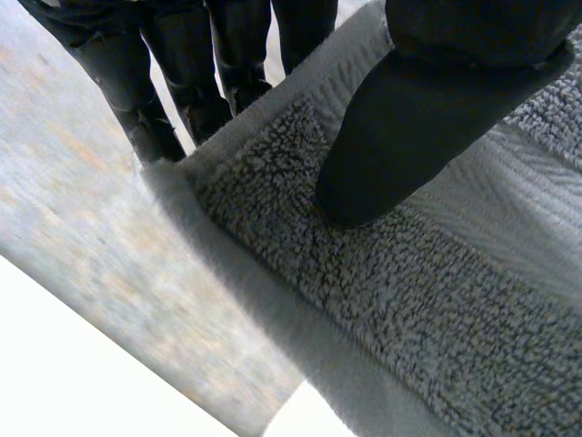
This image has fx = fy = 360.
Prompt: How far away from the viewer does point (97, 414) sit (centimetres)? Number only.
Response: 60.6

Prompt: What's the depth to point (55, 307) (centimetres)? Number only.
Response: 60.5

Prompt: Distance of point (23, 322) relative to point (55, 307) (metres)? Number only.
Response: 0.053

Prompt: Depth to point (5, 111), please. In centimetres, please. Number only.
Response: 58.9

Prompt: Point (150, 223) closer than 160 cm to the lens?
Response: Yep.

